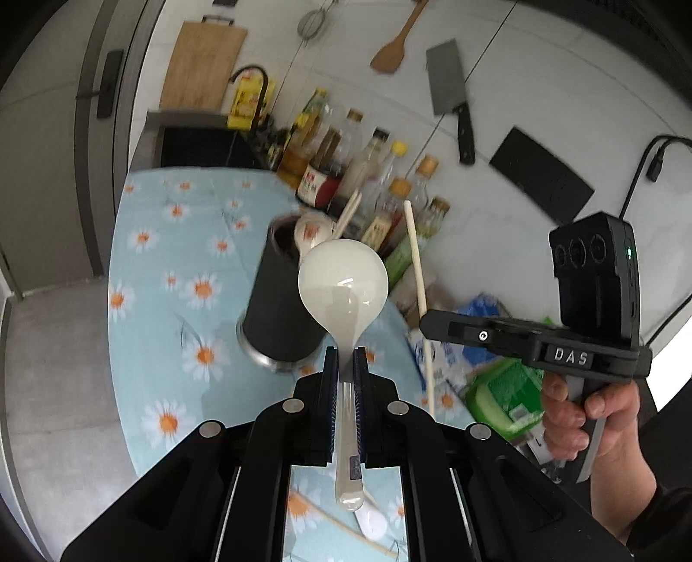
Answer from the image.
pixel x=370, y=160 camera range (centimetres): 51
nearer to lens (pixel x=493, y=299 / the white spoon near x=344, y=294): white spoon near x=344, y=294
the tablecloth near x=164, y=268 depth (centimetres): 34
the white spoon near x=344, y=294 ↔ the tablecloth near x=164, y=268 distance (centimetres): 36
pixel x=370, y=506 ↔ pixel x=504, y=153 distance (centimetres): 54
pixel x=370, y=506 distance from viewpoint (centimetres): 22
depth at pixel x=504, y=153 (centimetres): 35
